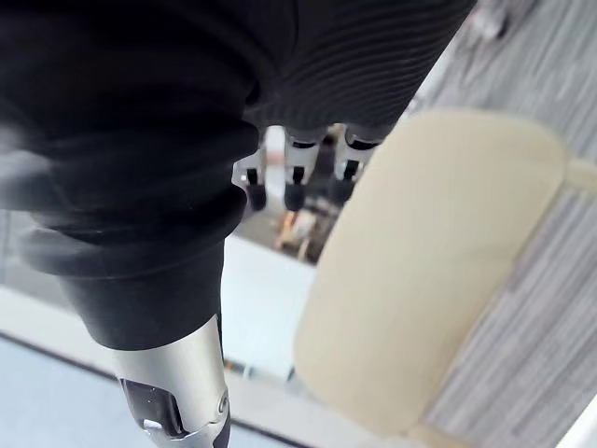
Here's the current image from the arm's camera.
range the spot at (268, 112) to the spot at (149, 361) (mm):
75
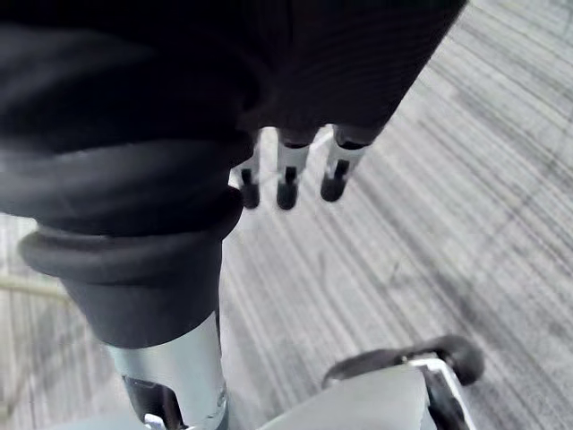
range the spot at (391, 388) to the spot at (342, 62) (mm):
145
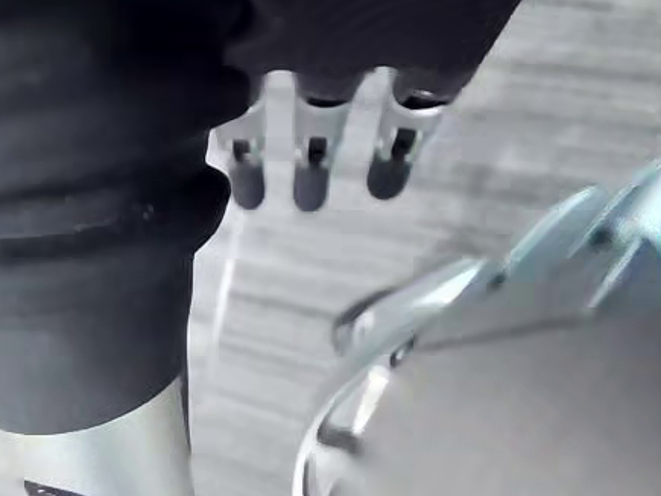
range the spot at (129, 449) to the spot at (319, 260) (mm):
549
